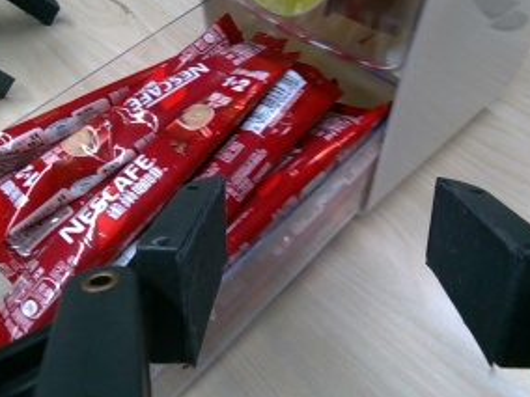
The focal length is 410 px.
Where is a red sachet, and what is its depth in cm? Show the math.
Position in the image: (305, 94)
Edges: (246, 121), (284, 154)
Apparent span = √((284 - 246)² + (154 - 121)²) = 50 px
Real span ≈ 2.1 cm
Distance = focal length × real span / apparent span = 410 × 2.1 / 50 = 17.2 cm
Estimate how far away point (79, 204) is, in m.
0.161
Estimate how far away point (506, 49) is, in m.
0.212
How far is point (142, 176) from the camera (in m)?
0.145
